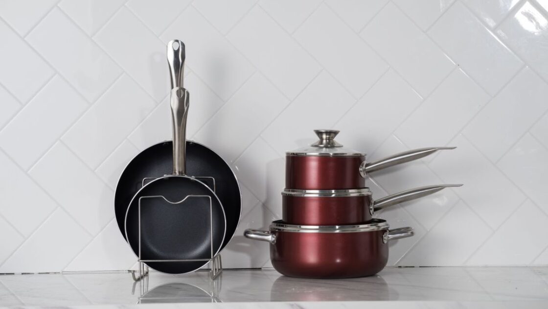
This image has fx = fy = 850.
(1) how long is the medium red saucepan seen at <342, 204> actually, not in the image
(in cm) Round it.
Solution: approximately 36 cm
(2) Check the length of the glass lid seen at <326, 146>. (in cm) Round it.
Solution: approximately 16 cm
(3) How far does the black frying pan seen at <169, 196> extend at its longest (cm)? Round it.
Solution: approximately 48 cm
